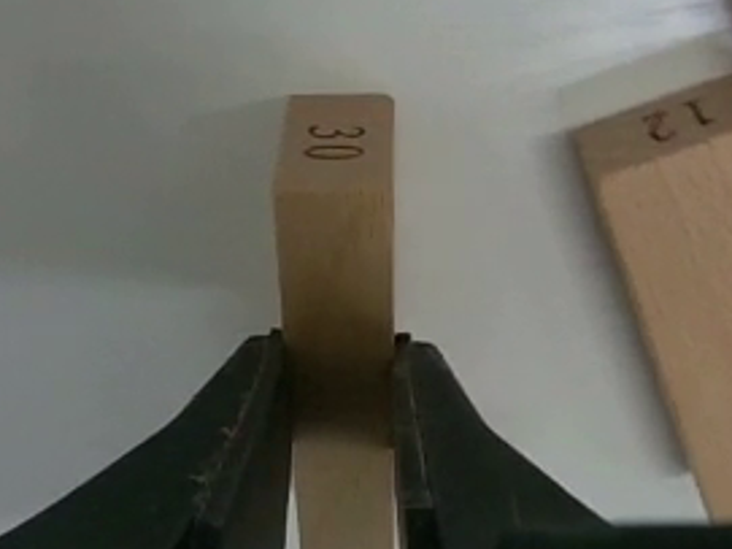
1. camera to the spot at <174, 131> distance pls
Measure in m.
Looks like 0.15 m.
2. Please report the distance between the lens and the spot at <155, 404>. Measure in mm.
The depth is 177 mm.
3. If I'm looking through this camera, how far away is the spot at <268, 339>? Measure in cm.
Maybe 14 cm.
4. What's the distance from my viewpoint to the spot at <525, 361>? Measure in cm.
The depth is 17 cm.
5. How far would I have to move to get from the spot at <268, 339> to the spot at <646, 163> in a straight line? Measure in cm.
Looks like 5 cm.
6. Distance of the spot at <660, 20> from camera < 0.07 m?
No.
